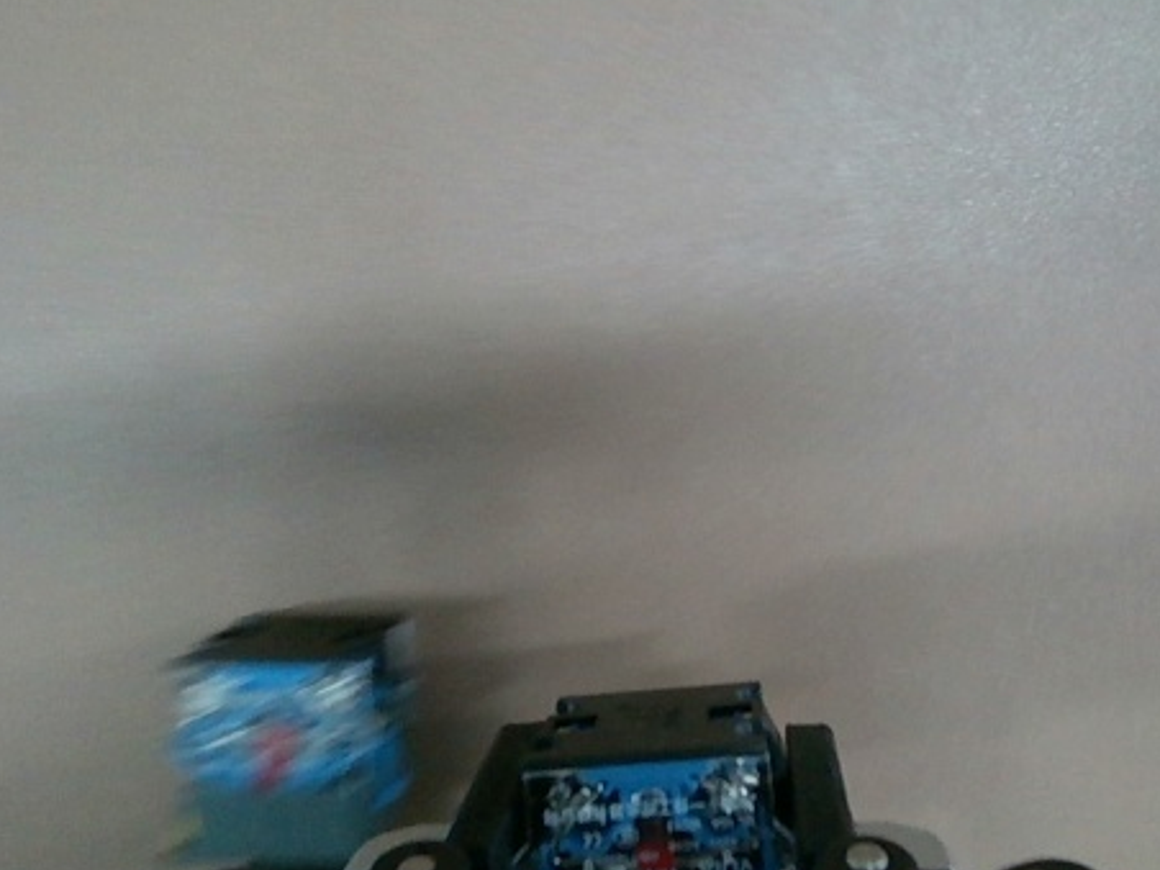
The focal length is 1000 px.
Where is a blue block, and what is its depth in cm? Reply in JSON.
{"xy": [291, 735], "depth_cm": 18.0}
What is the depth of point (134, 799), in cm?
20.7
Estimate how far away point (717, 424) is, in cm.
19.9
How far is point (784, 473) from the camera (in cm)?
20.0
